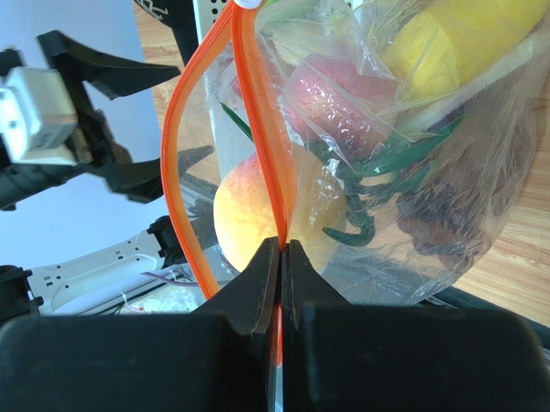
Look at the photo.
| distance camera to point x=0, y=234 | 787 mm |
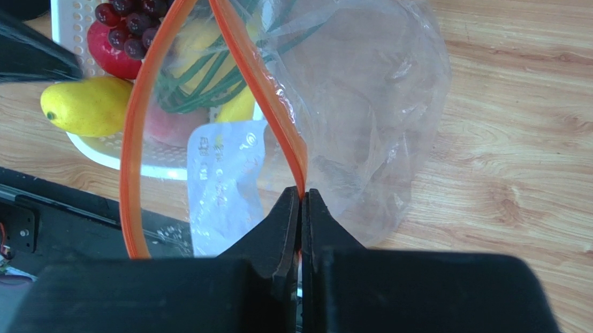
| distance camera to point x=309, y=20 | 334 mm |
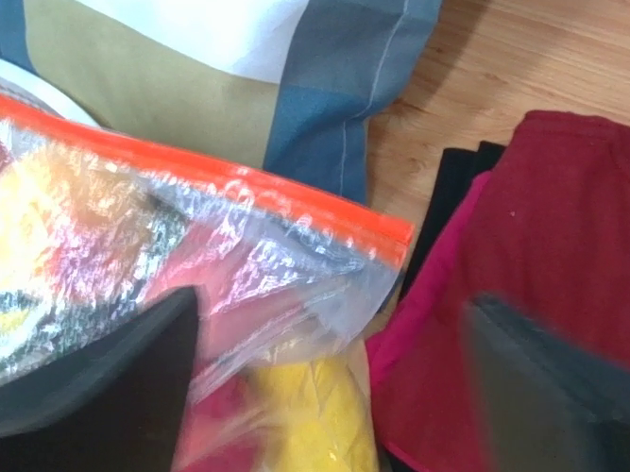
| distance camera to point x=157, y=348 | 120 mm |
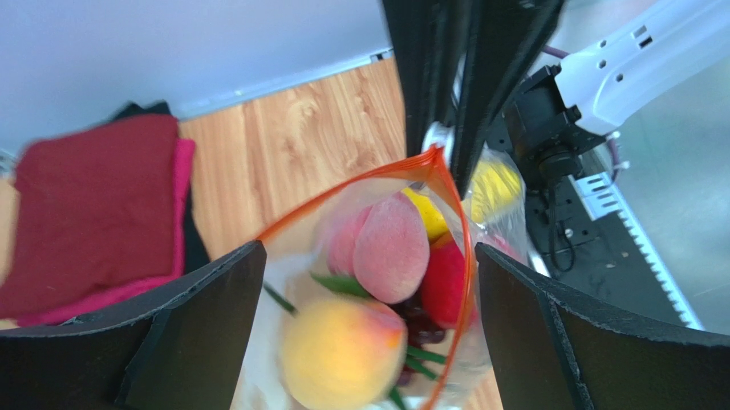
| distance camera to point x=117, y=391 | 64 mm |
